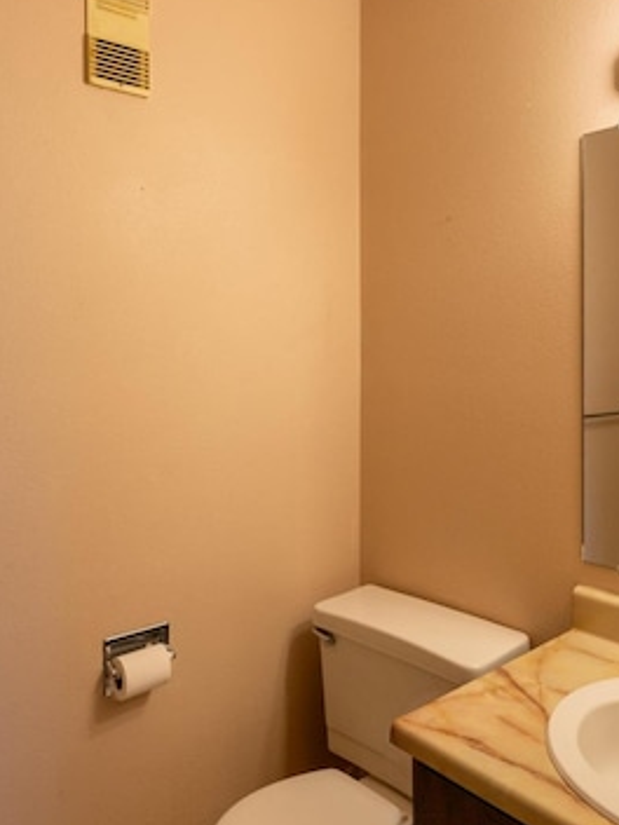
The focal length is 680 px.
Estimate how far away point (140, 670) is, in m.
1.423
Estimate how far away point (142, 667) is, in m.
1.465
